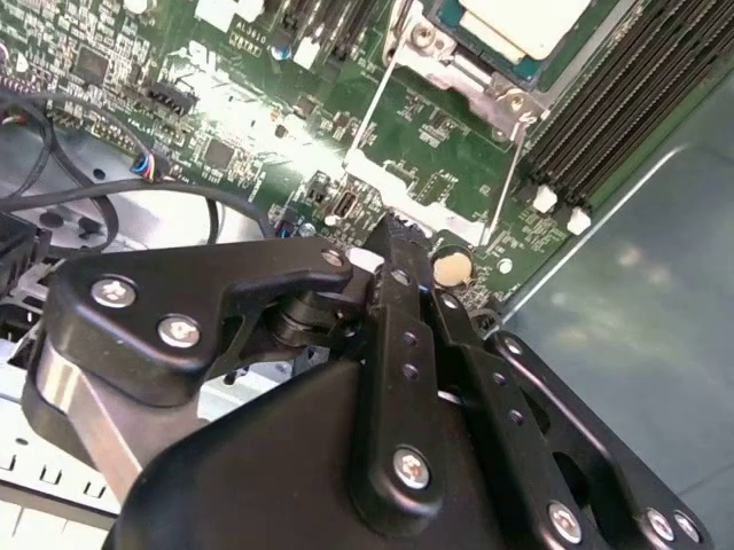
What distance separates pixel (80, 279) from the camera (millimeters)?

68 millimeters

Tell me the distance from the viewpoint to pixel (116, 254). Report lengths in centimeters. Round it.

8 centimeters

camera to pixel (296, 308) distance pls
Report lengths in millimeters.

107 millimeters

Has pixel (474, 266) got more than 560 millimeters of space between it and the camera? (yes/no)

No

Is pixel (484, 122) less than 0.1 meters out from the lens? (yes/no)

No

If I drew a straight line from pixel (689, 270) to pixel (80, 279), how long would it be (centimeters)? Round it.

18 centimeters

